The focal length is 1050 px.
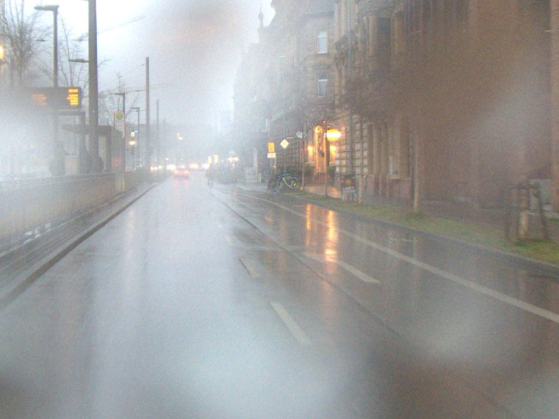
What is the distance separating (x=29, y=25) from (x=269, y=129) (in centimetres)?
5216

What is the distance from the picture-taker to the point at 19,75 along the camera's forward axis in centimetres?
2104

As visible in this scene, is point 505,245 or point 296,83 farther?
point 296,83

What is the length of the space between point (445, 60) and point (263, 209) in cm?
3430

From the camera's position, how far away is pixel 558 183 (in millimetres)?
30829

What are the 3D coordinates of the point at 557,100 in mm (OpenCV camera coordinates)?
(7427, -2830, 29006)

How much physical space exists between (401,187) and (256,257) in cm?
2517

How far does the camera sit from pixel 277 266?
235ft

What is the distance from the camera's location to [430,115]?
1540 inches

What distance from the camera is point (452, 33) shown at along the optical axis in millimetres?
45019

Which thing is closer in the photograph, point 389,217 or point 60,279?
point 60,279

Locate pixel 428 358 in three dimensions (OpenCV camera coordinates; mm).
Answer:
(1216, 1163, 8848)

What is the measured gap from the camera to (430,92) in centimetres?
3977

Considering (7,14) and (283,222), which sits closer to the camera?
(7,14)

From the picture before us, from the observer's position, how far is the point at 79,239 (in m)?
20.1

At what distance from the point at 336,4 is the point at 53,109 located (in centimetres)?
4352

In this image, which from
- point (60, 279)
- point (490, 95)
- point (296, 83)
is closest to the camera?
point (60, 279)

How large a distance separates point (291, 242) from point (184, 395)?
6426 centimetres

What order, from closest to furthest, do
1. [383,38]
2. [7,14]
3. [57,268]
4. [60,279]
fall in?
[60,279] → [57,268] → [7,14] → [383,38]

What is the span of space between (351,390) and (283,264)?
64051mm

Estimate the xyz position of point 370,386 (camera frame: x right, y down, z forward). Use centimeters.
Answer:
(66, 123, 782)

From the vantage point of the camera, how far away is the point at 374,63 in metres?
50.1

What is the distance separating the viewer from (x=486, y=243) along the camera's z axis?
22.4 metres
